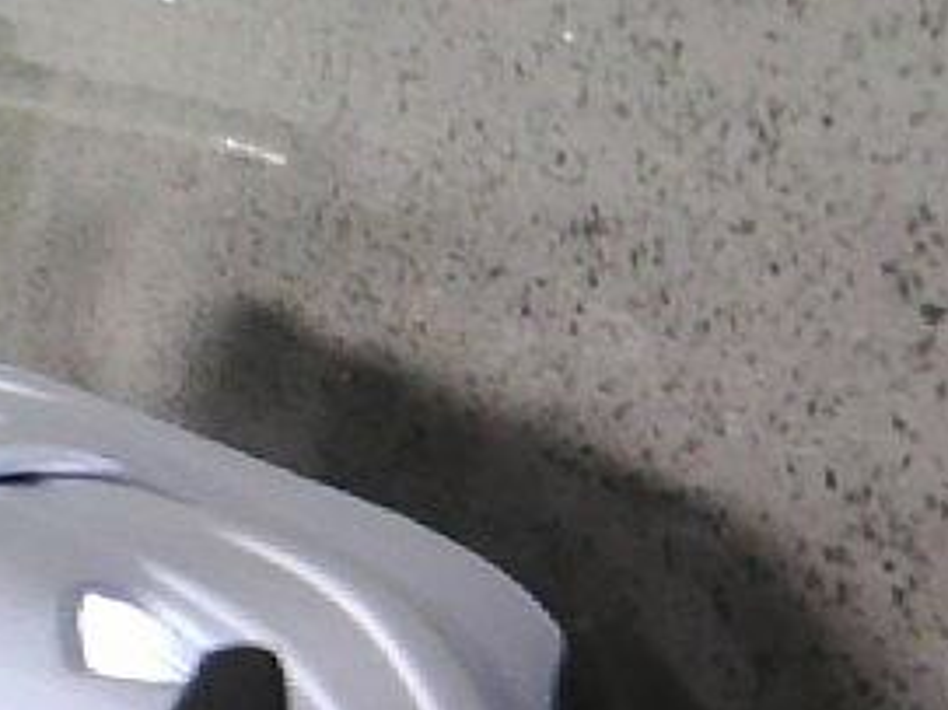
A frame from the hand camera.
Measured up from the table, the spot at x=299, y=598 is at 5.8cm.
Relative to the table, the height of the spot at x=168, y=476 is 6.1cm.
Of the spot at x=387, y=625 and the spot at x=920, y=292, the spot at x=387, y=625 is higher.
